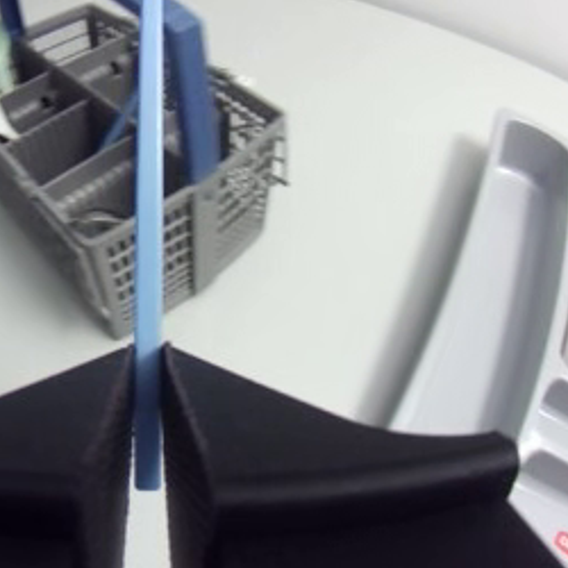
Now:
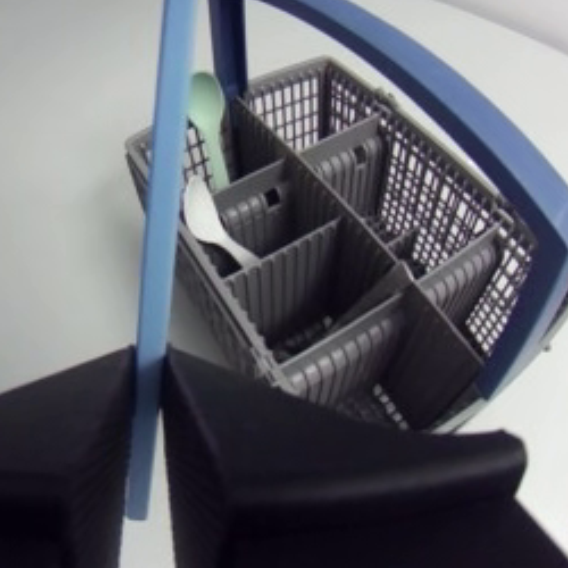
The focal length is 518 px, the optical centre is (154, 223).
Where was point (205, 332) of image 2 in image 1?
[10, 221]
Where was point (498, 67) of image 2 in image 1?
[272, 11]
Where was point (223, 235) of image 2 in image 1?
[9, 129]
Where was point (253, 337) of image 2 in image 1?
[18, 170]
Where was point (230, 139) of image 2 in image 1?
[18, 74]
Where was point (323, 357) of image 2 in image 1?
[75, 186]
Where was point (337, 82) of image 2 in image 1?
[99, 21]
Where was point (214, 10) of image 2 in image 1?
out of view
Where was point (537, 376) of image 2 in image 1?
[301, 225]
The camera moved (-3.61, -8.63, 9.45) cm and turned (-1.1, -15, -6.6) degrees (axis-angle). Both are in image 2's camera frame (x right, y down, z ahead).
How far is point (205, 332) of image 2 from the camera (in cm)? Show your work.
Match in image 1: (10, 221)
Lens distortion: small
With the camera's turn undone = (10, 221) rotated by (1.1, 15, 6.6) degrees = (151, 203)
Disparity in y = 203 - 332 = -129 px
Pixels from centre = 203 - 223 = -20 px
Depth = (focal length * move down - pixels from centre * move ahead) / disparity = (518 * (-8.63) - (-20) * 9.45) / (-129) = (-4470.34 - (-189)) / (-129) = -4281.34 / (-129) = 33.2 cm
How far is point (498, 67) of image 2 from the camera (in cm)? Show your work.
Match in image 1: (272, 11)
Lens distortion: too large to triangulate
Depth by eye: about 45.1 cm
